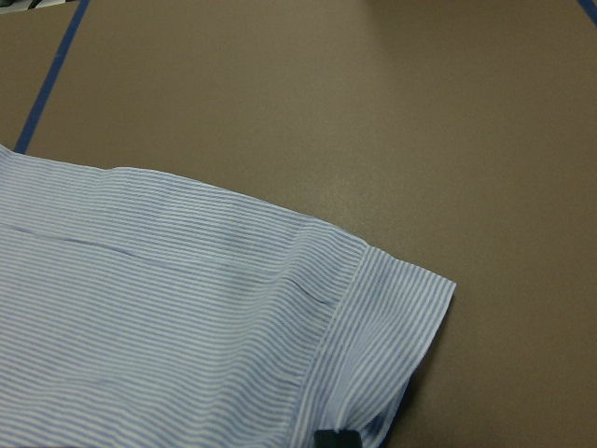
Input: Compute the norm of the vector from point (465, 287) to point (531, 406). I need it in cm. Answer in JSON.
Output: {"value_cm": 5.4}
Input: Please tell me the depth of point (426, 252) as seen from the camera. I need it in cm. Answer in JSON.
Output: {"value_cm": 21.1}
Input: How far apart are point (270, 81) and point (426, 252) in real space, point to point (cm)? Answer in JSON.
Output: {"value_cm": 16.5}
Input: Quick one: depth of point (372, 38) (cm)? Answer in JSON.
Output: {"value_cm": 31.2}
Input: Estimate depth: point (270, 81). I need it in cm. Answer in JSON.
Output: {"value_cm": 29.9}
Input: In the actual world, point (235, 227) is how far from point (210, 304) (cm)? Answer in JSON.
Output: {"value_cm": 4.4}
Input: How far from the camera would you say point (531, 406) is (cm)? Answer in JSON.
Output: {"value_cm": 16.8}
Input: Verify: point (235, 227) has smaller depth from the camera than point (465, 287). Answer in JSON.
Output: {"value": false}
